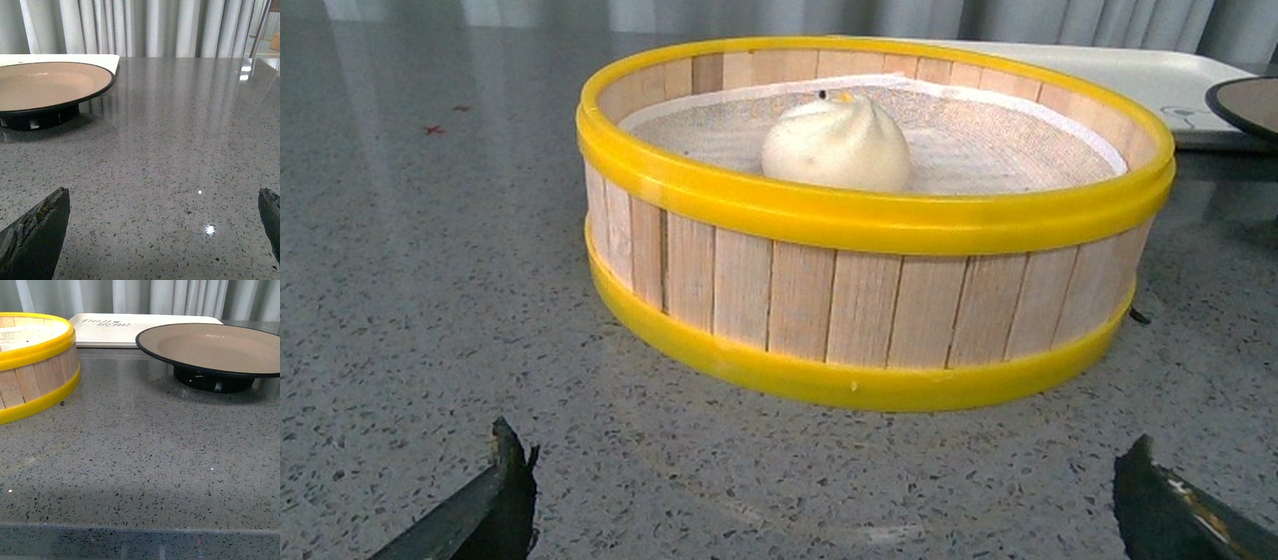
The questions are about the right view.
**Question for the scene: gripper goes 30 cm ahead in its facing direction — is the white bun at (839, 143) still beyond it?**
no

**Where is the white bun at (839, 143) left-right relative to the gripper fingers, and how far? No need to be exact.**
Approximately 2 cm to the right.

